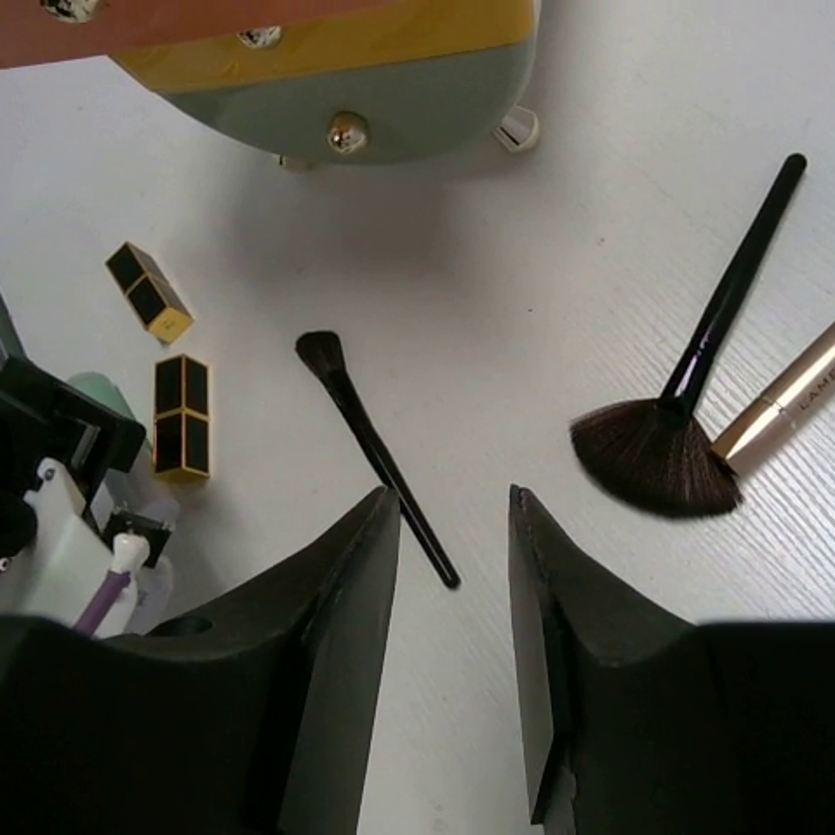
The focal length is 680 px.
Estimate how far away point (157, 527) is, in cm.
27.7
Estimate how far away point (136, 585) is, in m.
0.26
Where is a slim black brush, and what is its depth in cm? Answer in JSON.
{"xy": [369, 444], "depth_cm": 36.9}
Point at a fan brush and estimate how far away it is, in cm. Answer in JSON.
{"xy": [667, 451], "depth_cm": 30.8}
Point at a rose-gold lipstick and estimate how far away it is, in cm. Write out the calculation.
Position in the image: (797, 394)
Edge pixels: (776, 380), (808, 412)
Size in pixels = √((808 − 776)² + (412 − 380)²) = 45 px
Real size ≈ 1.9 cm
Distance from the camera = focal length × real size ÷ size in pixels = 680 × 1.9 ÷ 45 = 28.7 cm
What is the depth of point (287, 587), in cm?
9.0
